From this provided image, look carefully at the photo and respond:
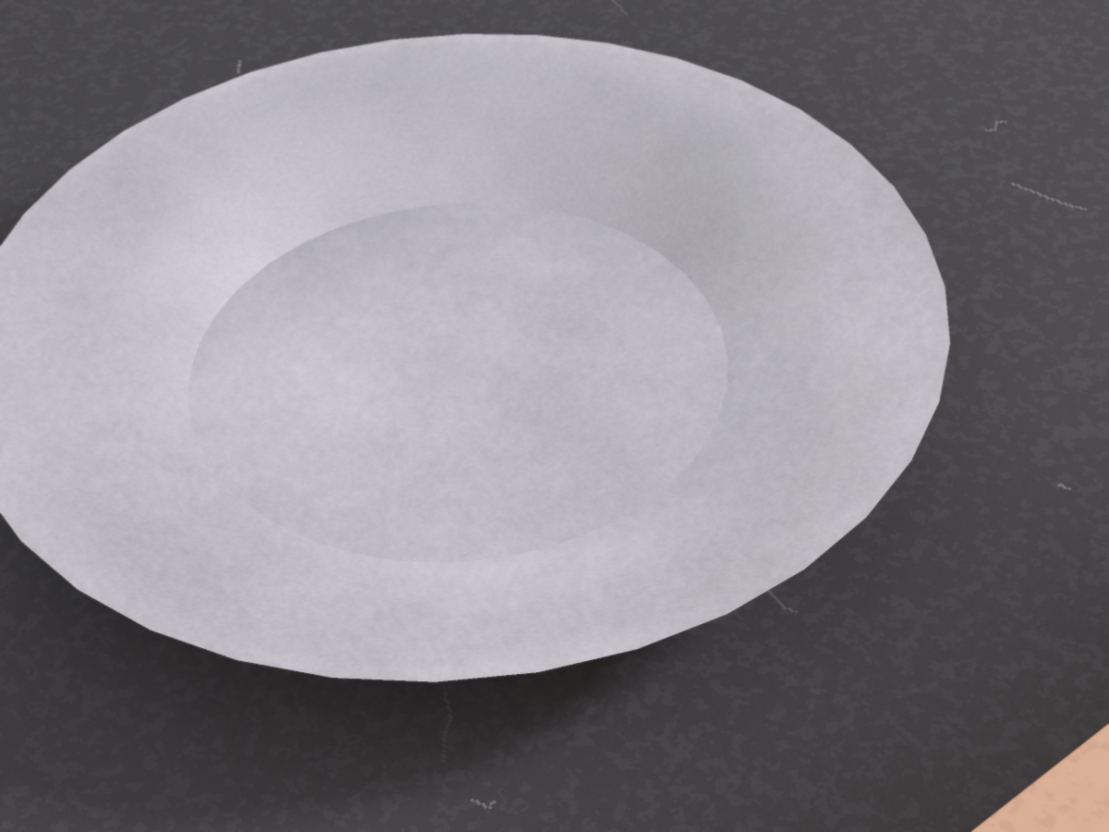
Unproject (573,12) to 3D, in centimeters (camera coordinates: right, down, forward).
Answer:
(0.4, -8.8, 45.2)

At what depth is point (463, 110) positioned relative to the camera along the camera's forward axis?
0.41 m

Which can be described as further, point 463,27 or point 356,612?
point 463,27

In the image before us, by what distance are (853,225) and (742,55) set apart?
82 mm

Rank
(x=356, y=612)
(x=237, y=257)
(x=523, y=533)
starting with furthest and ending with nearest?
1. (x=237, y=257)
2. (x=523, y=533)
3. (x=356, y=612)

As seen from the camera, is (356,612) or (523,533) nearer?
(356,612)

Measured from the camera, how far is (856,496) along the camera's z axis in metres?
0.32

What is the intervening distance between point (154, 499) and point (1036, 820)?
208 millimetres

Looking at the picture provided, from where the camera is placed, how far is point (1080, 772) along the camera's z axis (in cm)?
15.2

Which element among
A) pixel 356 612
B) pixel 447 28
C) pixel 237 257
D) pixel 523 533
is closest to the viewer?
pixel 356 612

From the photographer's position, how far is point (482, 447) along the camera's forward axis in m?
0.35

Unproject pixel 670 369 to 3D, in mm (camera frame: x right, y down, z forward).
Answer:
(20, -8, 360)

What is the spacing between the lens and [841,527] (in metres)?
0.31

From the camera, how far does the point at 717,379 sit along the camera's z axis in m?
0.36

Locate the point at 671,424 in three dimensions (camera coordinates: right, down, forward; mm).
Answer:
(20, 1, 350)

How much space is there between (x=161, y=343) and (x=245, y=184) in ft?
0.14

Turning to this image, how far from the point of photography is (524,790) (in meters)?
0.30

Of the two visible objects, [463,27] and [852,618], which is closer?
[852,618]

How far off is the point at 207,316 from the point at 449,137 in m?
0.06

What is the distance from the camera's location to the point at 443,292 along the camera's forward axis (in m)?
0.38

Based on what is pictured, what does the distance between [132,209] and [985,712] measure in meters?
0.18

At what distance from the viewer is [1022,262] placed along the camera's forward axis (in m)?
0.38

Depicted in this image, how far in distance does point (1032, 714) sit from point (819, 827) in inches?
1.52
